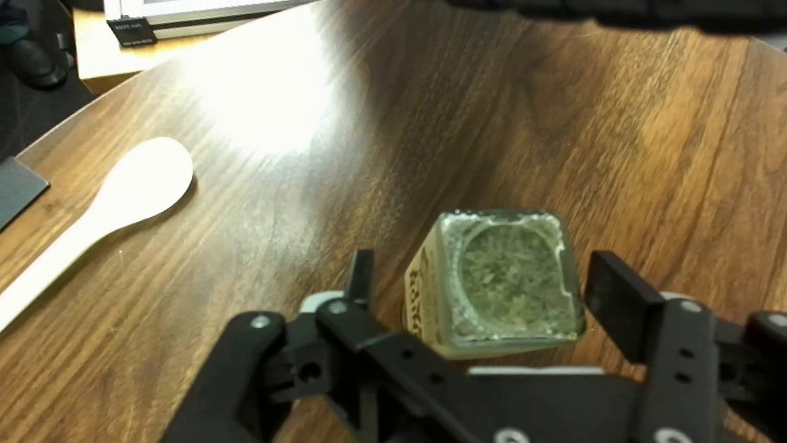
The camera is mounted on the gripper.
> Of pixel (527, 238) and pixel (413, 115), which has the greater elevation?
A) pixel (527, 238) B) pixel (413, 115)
A)
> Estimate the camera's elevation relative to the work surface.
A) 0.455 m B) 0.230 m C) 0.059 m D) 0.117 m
B)
